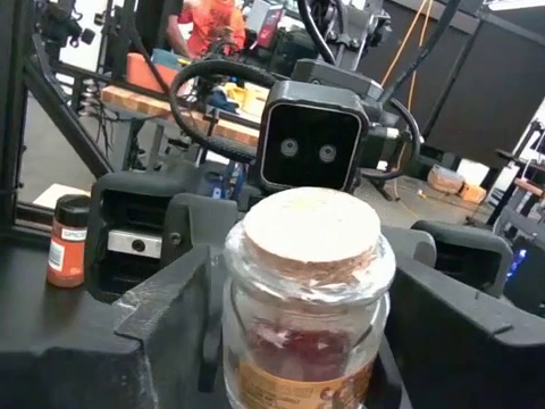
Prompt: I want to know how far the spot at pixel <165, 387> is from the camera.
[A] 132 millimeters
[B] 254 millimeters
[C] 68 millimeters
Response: [C] 68 millimeters

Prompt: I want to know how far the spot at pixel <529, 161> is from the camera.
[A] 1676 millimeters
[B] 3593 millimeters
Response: [B] 3593 millimeters

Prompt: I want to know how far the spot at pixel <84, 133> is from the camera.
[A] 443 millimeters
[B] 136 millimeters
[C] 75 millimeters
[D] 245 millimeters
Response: [A] 443 millimeters

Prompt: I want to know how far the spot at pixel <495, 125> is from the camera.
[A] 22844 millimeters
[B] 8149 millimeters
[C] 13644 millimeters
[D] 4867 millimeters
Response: [D] 4867 millimeters

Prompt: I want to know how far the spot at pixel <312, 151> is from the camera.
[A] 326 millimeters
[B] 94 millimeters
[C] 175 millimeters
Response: [C] 175 millimeters

